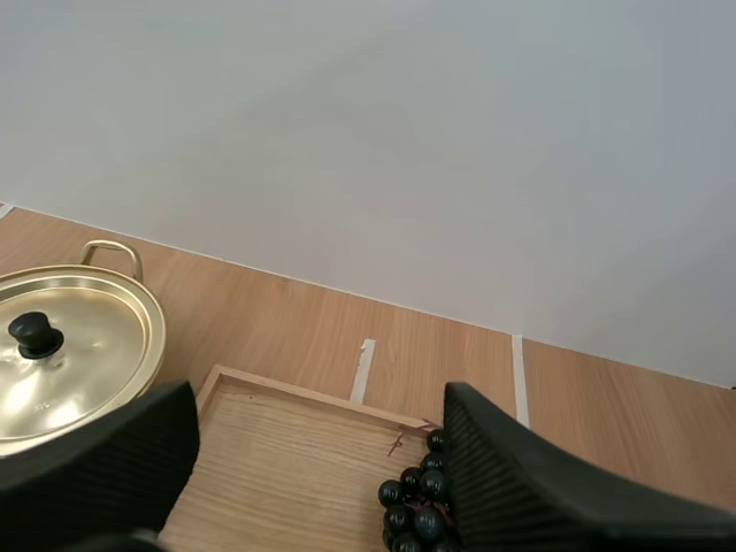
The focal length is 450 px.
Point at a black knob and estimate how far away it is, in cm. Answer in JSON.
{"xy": [31, 330], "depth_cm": 30.2}
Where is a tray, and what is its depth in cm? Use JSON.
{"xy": [294, 460], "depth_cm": 36.0}
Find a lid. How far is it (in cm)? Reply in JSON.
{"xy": [83, 328], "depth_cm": 33.9}
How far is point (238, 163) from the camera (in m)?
0.425
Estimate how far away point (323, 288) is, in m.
0.514
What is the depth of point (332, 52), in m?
0.339
